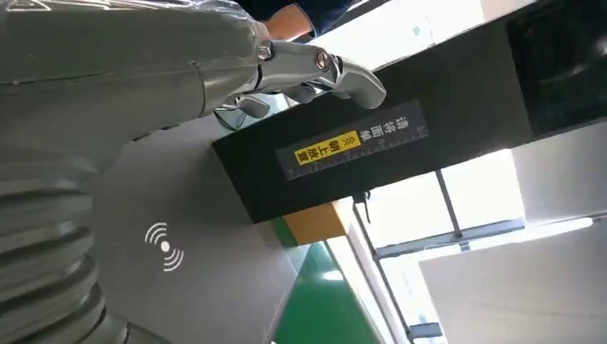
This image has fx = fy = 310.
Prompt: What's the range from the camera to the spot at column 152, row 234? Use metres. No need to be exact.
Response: 0.34

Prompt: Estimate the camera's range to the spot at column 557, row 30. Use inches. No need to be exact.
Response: 12

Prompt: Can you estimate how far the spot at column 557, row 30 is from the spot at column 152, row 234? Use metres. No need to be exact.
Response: 0.48

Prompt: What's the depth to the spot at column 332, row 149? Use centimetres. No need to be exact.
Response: 43

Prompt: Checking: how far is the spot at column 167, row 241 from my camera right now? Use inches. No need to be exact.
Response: 14

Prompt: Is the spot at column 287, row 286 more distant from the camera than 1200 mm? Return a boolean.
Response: false

